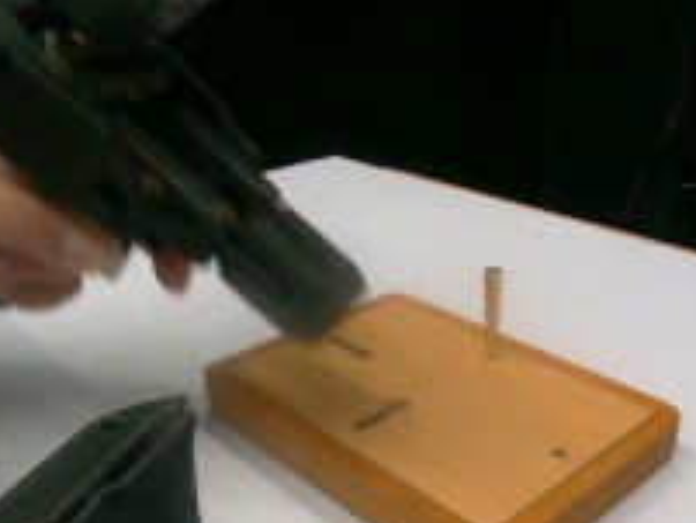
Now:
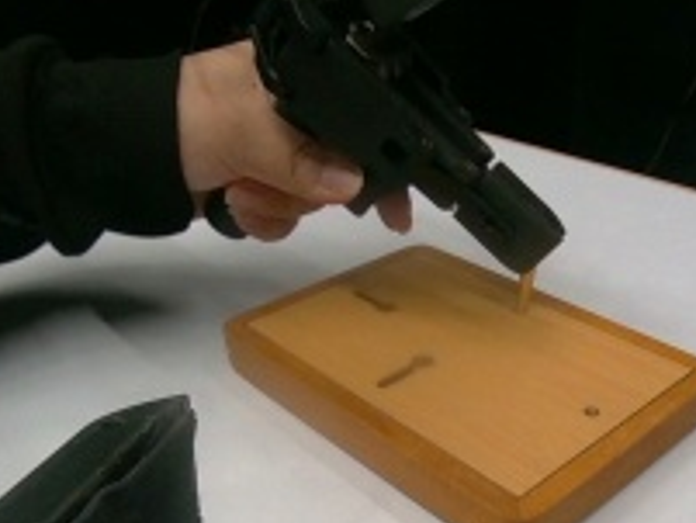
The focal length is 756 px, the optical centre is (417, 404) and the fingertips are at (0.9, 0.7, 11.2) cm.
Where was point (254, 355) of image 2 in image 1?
[234, 399]
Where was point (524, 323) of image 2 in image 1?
[495, 369]
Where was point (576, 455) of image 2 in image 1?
[545, 494]
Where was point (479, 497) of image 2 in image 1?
out of view
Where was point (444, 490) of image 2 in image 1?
out of view
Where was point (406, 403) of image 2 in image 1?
[381, 445]
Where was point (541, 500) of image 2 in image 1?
out of view
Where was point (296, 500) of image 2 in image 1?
out of view
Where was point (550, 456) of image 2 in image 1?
[520, 495]
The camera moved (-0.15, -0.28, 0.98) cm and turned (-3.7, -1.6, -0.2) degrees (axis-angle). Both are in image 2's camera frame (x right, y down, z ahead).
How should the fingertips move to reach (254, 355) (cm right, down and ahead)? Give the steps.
In image 1: (234, 399)
Lens distortion: small
Corrected for the turn = (234, 399) rotated by (3.7, 1.6, 0.2) degrees = (256, 350)
Parallax in y = 350 − 355 = -5 px, too small to triangulate
Depth ≈ 31.6 cm
Right of the camera = (x − centre x) × depth / focal length = (254 − 417) × 31.6 / 756 = -6.8 cm
Down from the camera = (y − centre y) × depth / focal length = (355 − 404) × 31.6 / 756 = -2.0 cm
From the fingertips = (right, down, depth) − fingertips = (-6.8, -2.0, 31.6) − (0.9, 0.7, 11.2) = (-7.7, -2.7, 20.4) cm
Between the fingers? no
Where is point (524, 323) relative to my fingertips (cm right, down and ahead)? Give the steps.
In image 1: (495, 369)
Lens distortion: small
Corrected for the turn = (495, 369) rotated by (3.7, 1.6, 0.2) degrees = (517, 320)
Parallax in x = 517 − 524 = -7 px, too small to triangulate
Depth ≈ 32.1 cm
Right of the camera = (x − centre x) × depth / focal length = (524 − 417) × 32.1 / 756 = 4.5 cm
Down from the camera = (y − centre y) × depth / focal length = (323 − 404) × 32.1 / 756 = -3.4 cm
From the fingertips = (right, down, depth) − fingertips = (4.5, -3.4, 32.1) − (0.9, 0.7, 11.2) = (3.6, -4.1, 20.9) cm
Between the fingers? no
